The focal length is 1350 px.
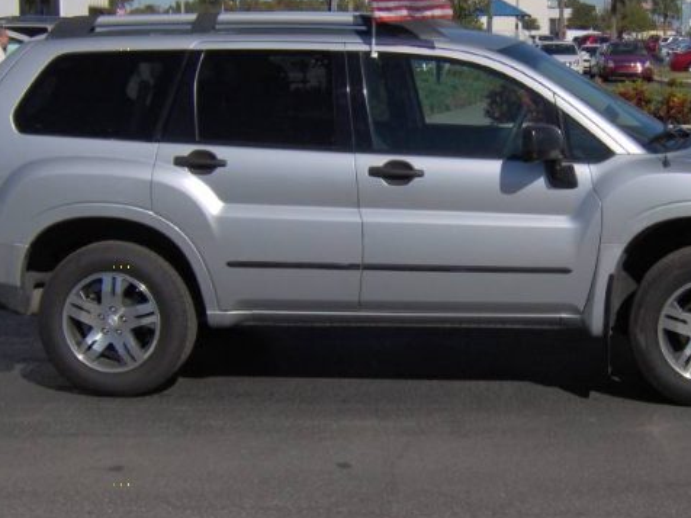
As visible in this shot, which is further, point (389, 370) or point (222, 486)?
point (389, 370)

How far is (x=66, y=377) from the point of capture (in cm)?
722

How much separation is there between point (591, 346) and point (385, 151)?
2.15 meters

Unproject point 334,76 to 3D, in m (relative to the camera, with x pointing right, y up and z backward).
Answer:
(-0.06, 0.94, -6.87)

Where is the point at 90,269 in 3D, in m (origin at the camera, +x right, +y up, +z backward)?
(-1.31, -0.05, -6.99)

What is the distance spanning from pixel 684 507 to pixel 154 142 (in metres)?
3.21

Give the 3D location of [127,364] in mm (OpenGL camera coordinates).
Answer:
(-1131, -547, -7083)

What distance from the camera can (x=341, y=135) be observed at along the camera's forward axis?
6.80m

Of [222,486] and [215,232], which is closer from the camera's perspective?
[222,486]

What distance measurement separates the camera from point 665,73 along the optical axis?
5372cm

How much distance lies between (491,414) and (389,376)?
93cm

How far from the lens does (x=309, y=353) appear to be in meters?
8.11

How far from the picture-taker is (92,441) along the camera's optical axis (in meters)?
6.47

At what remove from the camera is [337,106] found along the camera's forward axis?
22.4 feet

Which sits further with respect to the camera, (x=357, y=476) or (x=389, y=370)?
(x=389, y=370)

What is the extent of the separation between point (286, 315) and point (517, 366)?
1512 millimetres

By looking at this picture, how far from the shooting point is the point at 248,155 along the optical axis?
682cm

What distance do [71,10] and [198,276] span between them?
32272 mm

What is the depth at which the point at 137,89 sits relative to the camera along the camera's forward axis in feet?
23.1

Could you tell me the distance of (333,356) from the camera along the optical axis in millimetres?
8029

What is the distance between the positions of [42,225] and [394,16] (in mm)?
2120
